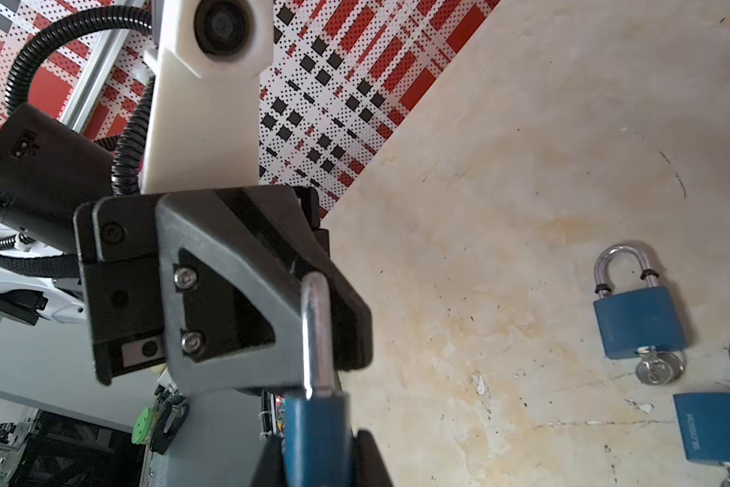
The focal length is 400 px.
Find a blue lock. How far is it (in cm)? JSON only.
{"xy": [313, 440], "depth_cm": 7.4}
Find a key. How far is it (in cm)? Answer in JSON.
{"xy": [656, 369], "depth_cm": 25.8}
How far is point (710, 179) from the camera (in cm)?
28.6
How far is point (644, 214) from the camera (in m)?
0.312
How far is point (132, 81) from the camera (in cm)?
62.2
